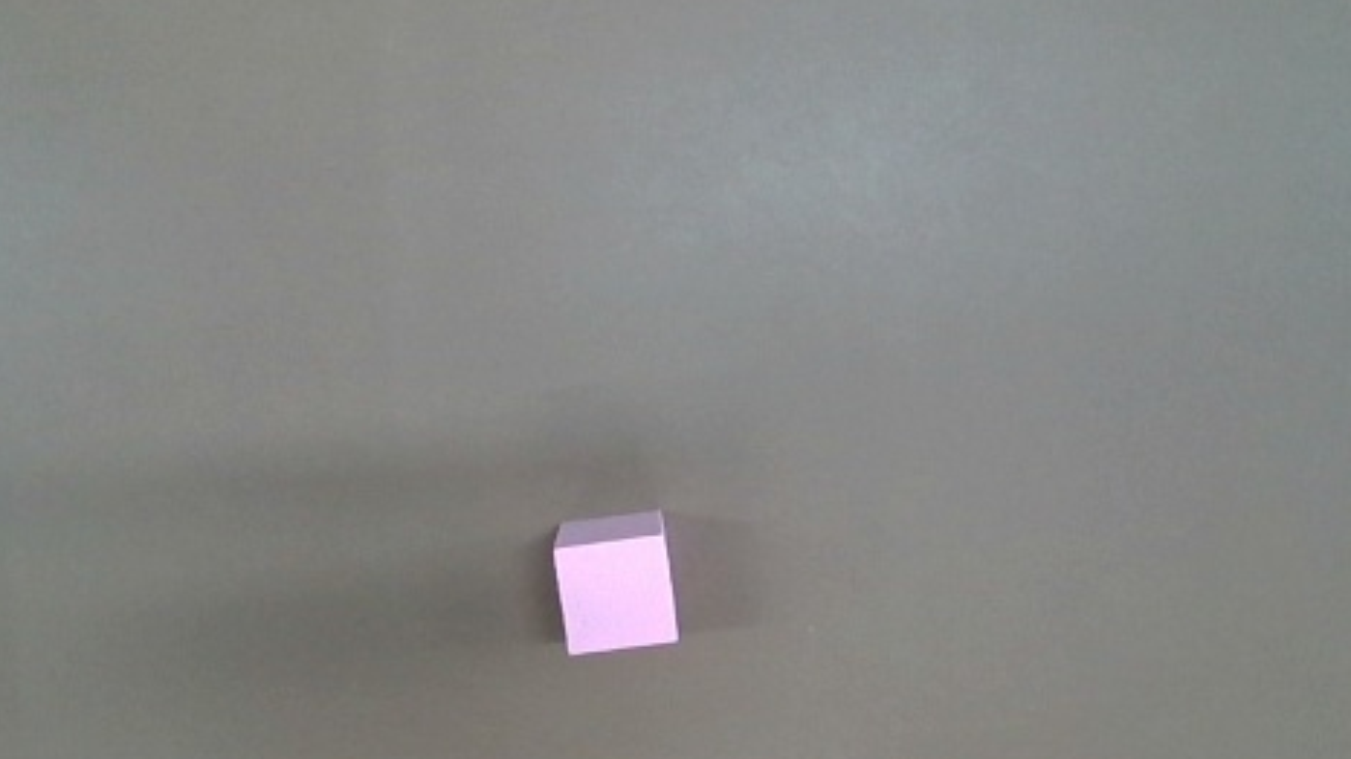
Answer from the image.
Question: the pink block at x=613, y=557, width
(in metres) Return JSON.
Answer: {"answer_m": 0.058}

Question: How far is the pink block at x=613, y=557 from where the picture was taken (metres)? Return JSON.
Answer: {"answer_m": 0.604}

